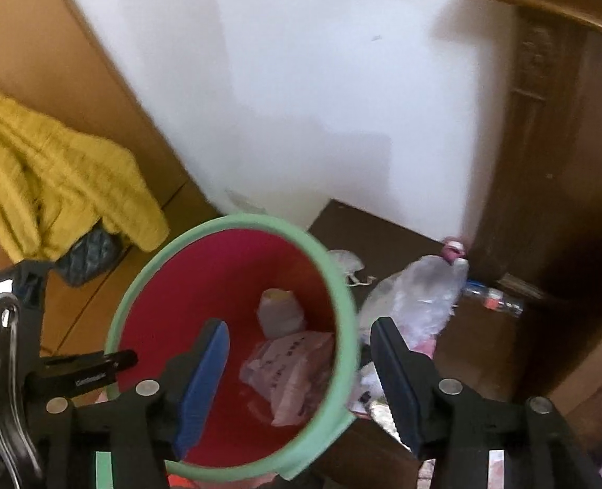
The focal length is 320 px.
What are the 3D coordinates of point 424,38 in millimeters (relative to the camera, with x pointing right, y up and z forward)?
(119, 199, 249)

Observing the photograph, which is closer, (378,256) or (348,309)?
(348,309)

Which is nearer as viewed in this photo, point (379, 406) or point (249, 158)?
point (379, 406)

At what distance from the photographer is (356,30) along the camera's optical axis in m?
0.288

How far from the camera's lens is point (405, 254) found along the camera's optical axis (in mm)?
522

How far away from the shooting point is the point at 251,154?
68.4cm

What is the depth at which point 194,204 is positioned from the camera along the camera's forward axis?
3.787ft

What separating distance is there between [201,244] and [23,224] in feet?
2.049

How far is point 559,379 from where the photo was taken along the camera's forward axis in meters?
0.257

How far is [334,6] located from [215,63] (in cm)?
28.3

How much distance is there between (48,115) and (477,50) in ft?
2.975

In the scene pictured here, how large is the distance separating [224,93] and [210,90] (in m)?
0.039

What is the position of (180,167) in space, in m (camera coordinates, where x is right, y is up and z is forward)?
(-0.415, 0.265, 1.040)

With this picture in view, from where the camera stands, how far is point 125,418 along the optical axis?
0.208 feet

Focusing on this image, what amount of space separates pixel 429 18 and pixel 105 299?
1.154m

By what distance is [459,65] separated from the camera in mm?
251

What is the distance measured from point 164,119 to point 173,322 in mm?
700

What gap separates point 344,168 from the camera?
1.723 feet

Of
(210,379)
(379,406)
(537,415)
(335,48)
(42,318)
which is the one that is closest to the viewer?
(537,415)

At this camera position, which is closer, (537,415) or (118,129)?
(537,415)

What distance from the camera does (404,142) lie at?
1.280ft

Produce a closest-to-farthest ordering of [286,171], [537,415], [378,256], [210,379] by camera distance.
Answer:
[537,415] → [210,379] → [378,256] → [286,171]

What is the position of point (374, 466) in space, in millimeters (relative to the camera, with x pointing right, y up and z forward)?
(101, -308, 364)
